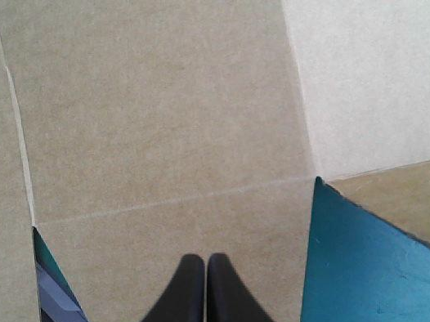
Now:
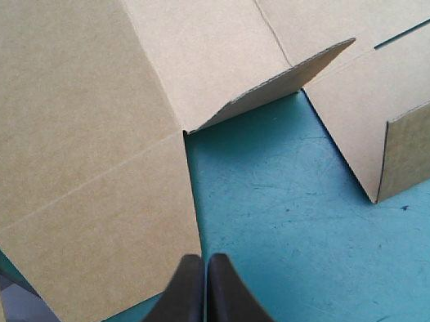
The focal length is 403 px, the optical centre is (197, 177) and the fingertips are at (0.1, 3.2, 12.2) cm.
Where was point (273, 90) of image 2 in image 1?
out of view
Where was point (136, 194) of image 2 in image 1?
[223, 241]
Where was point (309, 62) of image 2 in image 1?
out of view
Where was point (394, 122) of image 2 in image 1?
out of view
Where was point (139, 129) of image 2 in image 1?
[248, 153]
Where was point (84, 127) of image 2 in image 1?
[170, 124]
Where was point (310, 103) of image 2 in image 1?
out of view
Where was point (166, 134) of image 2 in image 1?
[288, 174]
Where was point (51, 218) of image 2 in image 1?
[109, 230]
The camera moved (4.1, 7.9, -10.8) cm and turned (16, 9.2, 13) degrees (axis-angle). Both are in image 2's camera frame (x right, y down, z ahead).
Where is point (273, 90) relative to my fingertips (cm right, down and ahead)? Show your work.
In image 1: out of view, so can't triangulate
Depth ≈ 26.4 cm
Right of the camera = (x - centre x) · depth / focal length = (273 - 197) · 26.4 / 403 = 5.0 cm
Down from the camera = (y - centre y) · depth / focal length = (90 - 177) · 26.4 / 403 = -5.7 cm
Offset = (right, down, depth) - fingertips = (5.0, -5.7, 26.4) - (0.1, 3.2, 12.2) = (4.9, -8.9, 14.2) cm
If I closed now, would that point be between the fingertips? no
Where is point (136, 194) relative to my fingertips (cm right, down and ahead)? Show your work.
In image 1: (223, 241)
Lens distortion: small
With the camera's turn undone = (223, 241) rotated by (-16, -9.2, -13) degrees = (186, 363)
Disparity in y = 363 - 194 = 169 px
Pixels from centre = 363 - 177 = 186 px
Depth = (focal length · move down - pixels from centre · move ahead) / disparity = (403 · 7.9 - 186 · (-10.8)) / 169 = (3183.7 - (-2008.8)) / 169 = 5192.5 / 169 = 30.7 cm
Right of the camera = (x - centre x) · depth / focal length = (136 - 197) · 30.7 / 403 = -4.6 cm
Down from the camera = (y - centre y) · depth / focal length = (194 - 177) · 30.7 / 403 = 1.3 cm
Offset = (right, down, depth) - fingertips = (-4.6, 1.3, 30.7) - (0.1, 3.2, 12.2) = (-4.7, -1.9, 18.5) cm
If I closed now, would that point be between the fingertips? no
